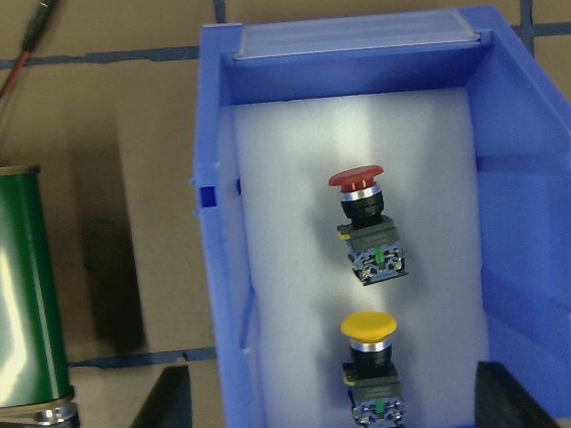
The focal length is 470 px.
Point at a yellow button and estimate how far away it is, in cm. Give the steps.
Location: (369, 327)
Opposite edges: (341, 327), (396, 327)
Size in the image = 396 - 341 = 55 px
Physical size ≈ 3.8 cm
Depth = focal length × physical size / size in the image = 470 × 3.8 / 55 = 32.5 cm
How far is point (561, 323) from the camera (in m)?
0.267
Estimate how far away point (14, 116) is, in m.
0.360
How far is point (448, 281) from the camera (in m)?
0.355
